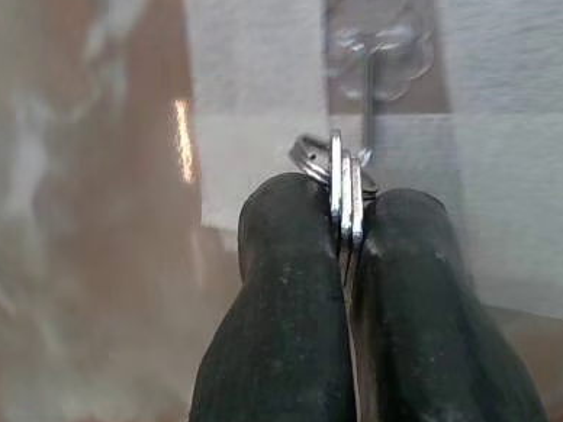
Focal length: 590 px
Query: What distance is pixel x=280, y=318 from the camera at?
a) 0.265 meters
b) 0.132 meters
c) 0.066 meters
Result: c
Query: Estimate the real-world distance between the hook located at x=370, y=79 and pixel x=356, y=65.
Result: 0.004 meters
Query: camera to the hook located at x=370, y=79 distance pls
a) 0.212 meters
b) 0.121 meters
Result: b
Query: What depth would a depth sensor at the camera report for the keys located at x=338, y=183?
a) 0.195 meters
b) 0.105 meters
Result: b
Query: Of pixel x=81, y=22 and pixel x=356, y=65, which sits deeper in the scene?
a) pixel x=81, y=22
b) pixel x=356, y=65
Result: a
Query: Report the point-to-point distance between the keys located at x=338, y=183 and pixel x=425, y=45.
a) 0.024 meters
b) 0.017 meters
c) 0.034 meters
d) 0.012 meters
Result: c
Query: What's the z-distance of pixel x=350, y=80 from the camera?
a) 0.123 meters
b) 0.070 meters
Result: a
